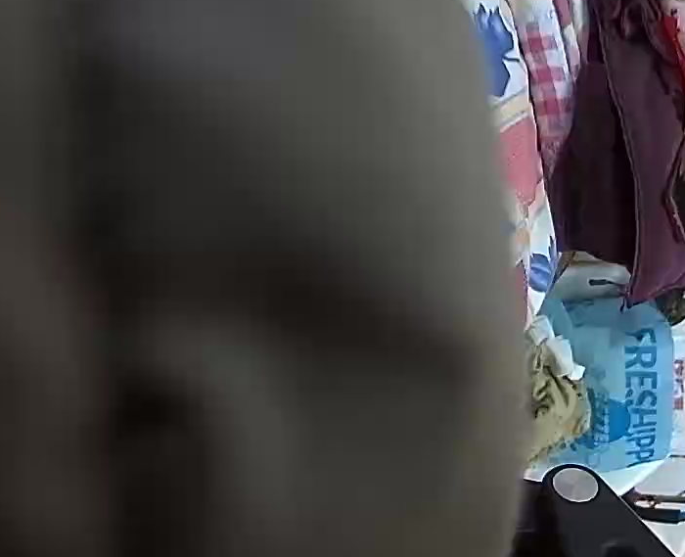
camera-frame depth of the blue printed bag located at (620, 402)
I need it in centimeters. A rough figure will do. 100 centimeters
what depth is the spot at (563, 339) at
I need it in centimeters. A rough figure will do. 102 centimeters
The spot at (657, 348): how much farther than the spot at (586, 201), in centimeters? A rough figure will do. 21 centimeters
